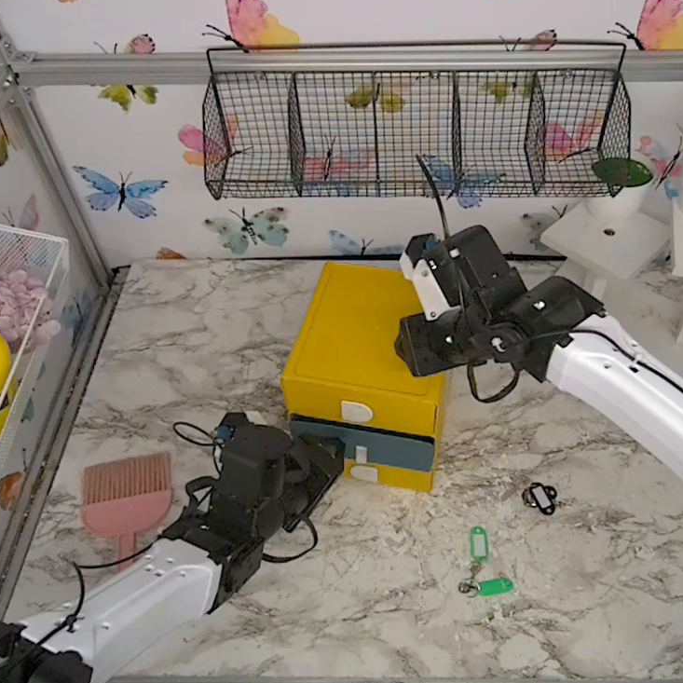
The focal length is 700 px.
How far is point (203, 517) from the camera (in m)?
0.690
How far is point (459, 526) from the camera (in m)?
0.940
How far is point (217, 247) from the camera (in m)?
1.253
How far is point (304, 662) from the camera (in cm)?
83.6
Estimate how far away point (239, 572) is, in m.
0.645
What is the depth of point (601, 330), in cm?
57.7
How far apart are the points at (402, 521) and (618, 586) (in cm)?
28.8
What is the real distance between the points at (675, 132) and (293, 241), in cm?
65.5
